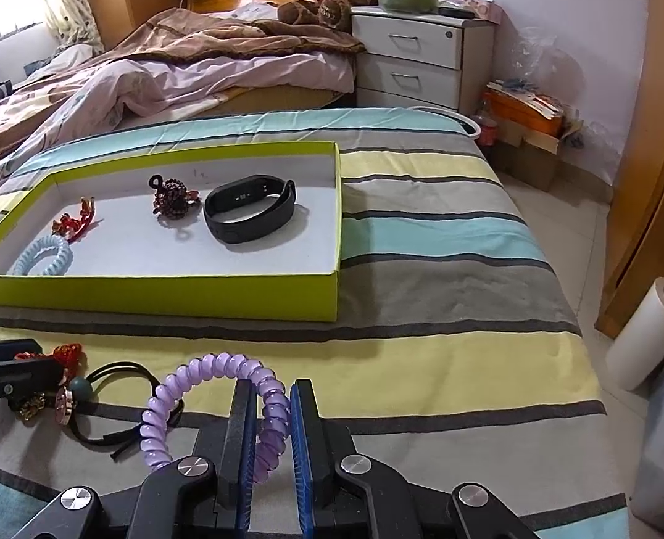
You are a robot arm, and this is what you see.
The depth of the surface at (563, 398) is 15.8 cm.
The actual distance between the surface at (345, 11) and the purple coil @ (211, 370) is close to 132.7 cm.
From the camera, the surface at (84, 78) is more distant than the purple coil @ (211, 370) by 108.1 cm.
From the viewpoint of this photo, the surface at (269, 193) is 27.8 cm away.
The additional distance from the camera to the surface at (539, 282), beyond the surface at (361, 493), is 14.7 cm.
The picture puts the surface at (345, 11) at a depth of 108.1 cm.
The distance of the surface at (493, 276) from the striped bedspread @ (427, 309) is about 5.4 cm.
